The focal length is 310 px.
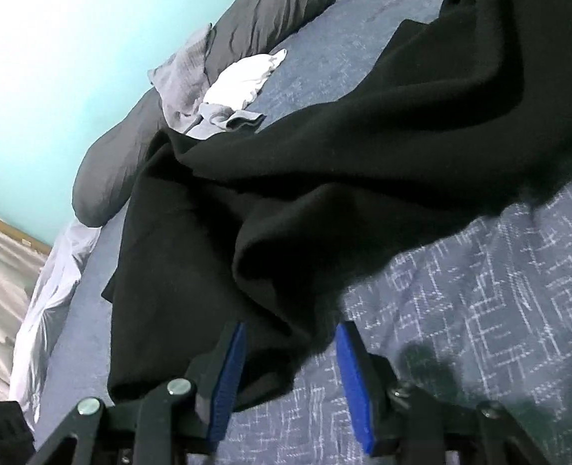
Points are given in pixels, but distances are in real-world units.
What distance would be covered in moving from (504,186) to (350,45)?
0.397 m

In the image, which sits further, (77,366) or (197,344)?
(77,366)

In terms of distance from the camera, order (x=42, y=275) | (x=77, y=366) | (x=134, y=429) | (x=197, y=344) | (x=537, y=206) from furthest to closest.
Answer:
(x=42, y=275) → (x=77, y=366) → (x=197, y=344) → (x=537, y=206) → (x=134, y=429)

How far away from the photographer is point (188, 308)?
190 millimetres

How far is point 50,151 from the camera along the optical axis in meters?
1.193

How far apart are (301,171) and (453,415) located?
131 mm

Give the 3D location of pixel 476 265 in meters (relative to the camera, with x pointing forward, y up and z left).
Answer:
(0.132, -0.015, -0.096)

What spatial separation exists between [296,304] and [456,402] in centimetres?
11.0

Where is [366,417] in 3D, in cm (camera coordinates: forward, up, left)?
(6.6, -4.7, -2.1)

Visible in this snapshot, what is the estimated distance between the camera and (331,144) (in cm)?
14.5

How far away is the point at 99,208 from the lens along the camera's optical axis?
3.462ft

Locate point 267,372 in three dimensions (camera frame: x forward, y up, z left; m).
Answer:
(0.184, -0.091, 0.012)

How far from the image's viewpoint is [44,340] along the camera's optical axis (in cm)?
78.8

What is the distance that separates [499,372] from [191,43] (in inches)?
40.93

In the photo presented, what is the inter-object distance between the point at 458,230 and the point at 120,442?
0.177 metres

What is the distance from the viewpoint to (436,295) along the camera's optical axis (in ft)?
0.459

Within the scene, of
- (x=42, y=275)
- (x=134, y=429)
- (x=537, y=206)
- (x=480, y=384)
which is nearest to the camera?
(x=134, y=429)

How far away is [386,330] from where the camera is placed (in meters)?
0.150

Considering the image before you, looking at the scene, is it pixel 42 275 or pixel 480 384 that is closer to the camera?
pixel 480 384

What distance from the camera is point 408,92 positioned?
126mm

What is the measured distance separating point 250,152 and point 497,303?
0.158m

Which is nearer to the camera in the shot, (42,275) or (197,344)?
(197,344)

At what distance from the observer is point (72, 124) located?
1.123 metres
